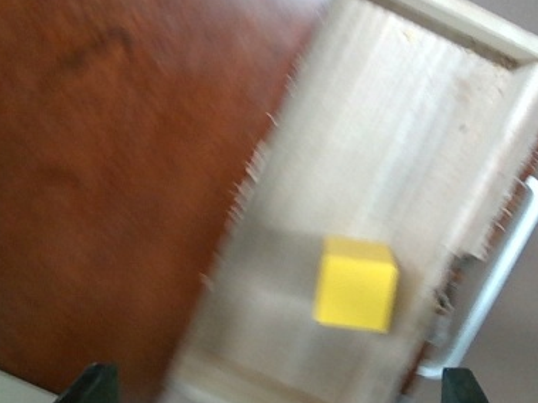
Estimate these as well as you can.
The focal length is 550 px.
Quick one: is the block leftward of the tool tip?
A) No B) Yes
A)
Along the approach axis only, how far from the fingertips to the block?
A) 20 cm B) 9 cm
A)
